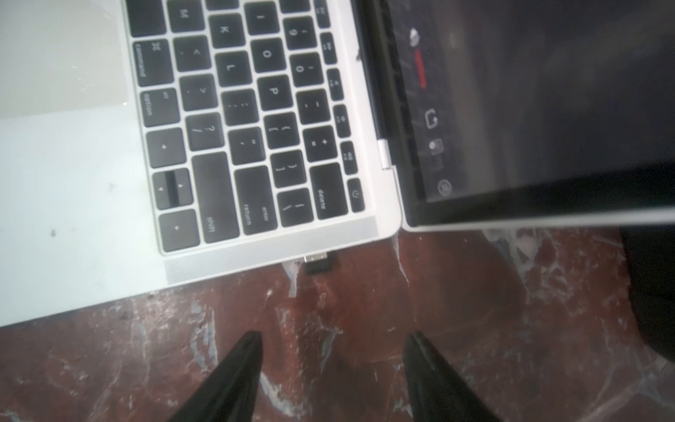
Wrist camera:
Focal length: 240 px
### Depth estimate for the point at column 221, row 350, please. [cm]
Approximately 12.1 cm.

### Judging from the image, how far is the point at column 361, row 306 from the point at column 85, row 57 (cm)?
Approximately 18.0 cm.

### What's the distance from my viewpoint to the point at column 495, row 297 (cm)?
Approximately 14.4 cm.

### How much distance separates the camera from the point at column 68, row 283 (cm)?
Approximately 10.5 cm.

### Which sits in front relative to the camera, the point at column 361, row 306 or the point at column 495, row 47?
The point at column 495, row 47.

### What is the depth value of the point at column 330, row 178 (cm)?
Approximately 12.5 cm.

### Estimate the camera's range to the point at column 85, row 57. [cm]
Approximately 11.3 cm.

